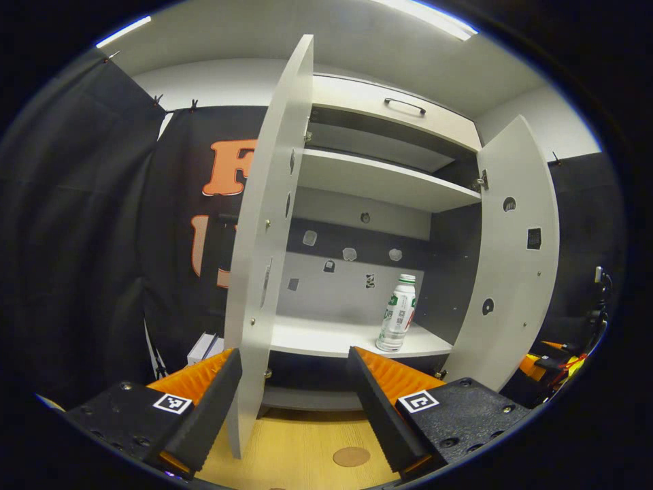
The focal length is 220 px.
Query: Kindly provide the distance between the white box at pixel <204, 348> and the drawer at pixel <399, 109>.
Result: 32.8 inches
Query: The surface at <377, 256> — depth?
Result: 27.6 inches
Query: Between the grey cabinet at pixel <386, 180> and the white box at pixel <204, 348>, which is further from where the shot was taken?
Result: The grey cabinet
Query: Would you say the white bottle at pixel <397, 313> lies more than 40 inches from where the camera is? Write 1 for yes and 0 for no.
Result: 0
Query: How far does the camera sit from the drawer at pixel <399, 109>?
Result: 17.4 inches
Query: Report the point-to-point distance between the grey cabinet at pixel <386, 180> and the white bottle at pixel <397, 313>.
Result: 14.0 inches
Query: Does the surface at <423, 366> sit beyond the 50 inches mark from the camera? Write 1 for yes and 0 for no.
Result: 0
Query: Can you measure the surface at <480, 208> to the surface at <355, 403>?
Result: 25.9 inches
